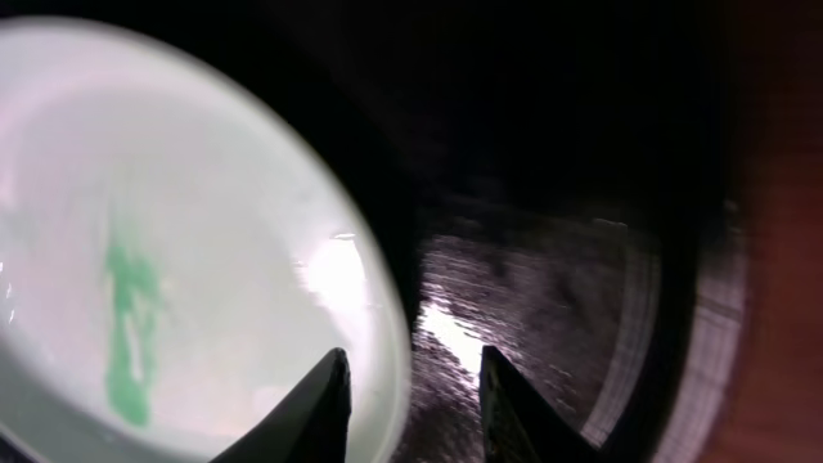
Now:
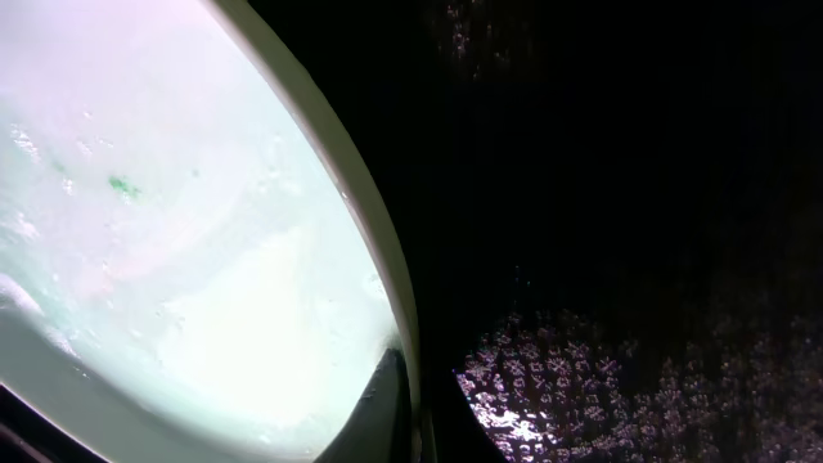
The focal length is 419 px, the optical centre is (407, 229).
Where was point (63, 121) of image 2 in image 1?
[86, 217]
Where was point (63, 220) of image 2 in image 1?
[74, 291]
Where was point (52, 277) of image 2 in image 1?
[56, 344]
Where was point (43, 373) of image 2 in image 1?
[37, 439]
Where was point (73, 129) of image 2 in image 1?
[93, 221]
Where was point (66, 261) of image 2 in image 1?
[71, 327]
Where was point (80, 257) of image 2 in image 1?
[85, 320]
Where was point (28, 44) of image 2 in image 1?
[68, 171]
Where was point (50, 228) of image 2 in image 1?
[62, 301]
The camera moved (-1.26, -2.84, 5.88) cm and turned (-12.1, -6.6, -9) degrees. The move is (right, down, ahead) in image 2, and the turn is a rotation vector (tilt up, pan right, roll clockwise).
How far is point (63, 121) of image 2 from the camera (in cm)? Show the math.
In image 1: (86, 217)
Lens distortion: small
With the camera's turn undone = (86, 217) rotated by (12.1, 6.6, 9) degrees = (158, 86)
Parallax in x = 158 - 63 = 95 px
Pixels from centre = 158 - 407 = -249 px
Depth = (focal length · move right - pixels from centre · move ahead) / parallax = (419 · (-1.26) - (-249) · 5.88) / 95 = (-527.94 - (-1464.12)) / 95 = 936.18 / 95 = 9.9 cm
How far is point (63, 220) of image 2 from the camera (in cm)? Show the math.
In image 1: (74, 291)
Lens distortion: small
With the camera's turn undone = (74, 291) rotated by (12.1, 6.6, 9) degrees = (147, 156)
Parallax in x = 147 - 63 = 84 px
Pixels from centre = 147 - 407 = -260 px
Depth = (focal length · move right - pixels from centre · move ahead) / parallax = (419 · (-1.26) - (-260) · 5.88) / 84 = (-527.94 - (-1528.8)) / 84 = 1000.86 / 84 = 11.9 cm
